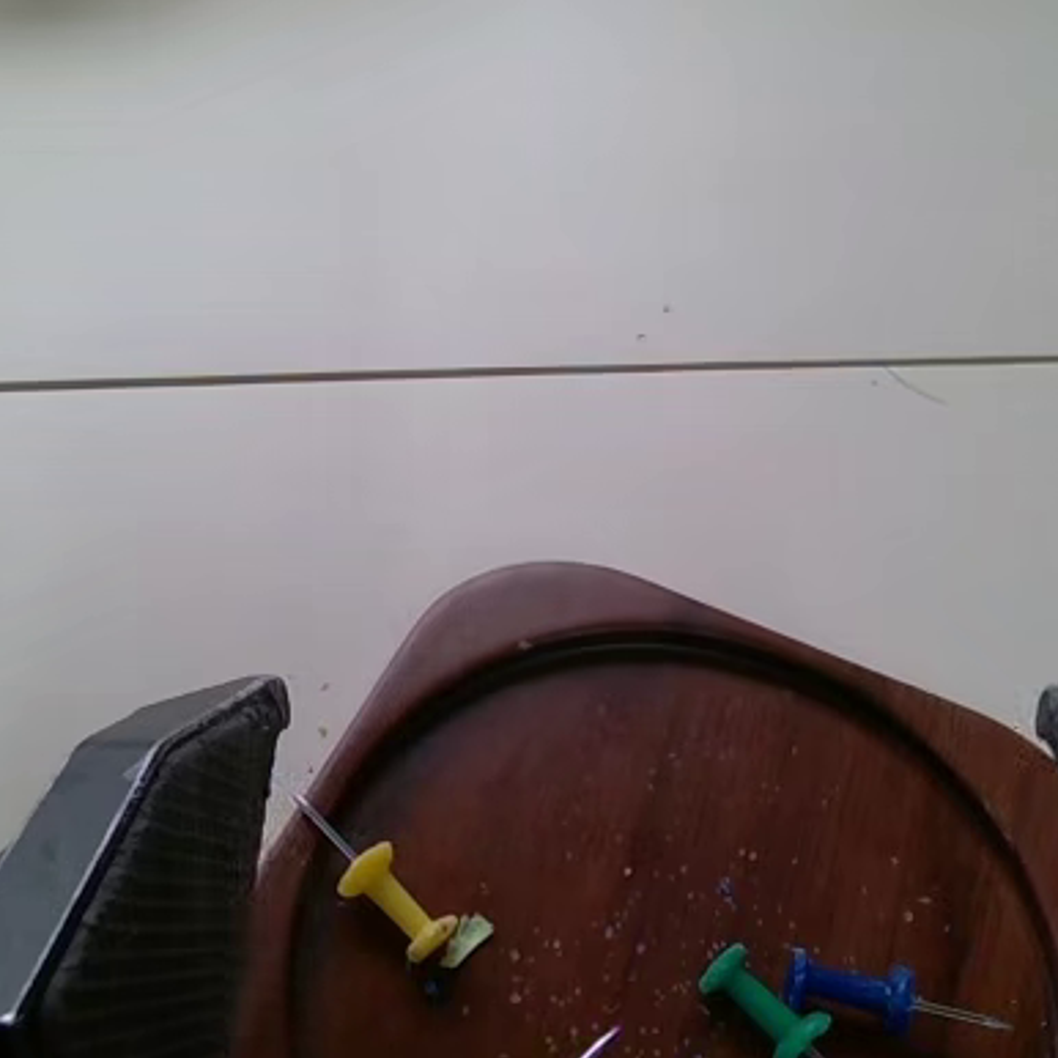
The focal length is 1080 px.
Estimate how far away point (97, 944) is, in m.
0.063
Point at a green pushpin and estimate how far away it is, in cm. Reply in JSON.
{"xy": [796, 1031], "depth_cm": 13.7}
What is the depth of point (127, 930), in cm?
6.6
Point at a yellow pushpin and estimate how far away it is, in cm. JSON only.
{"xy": [368, 875], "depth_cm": 13.9}
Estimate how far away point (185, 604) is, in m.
0.163
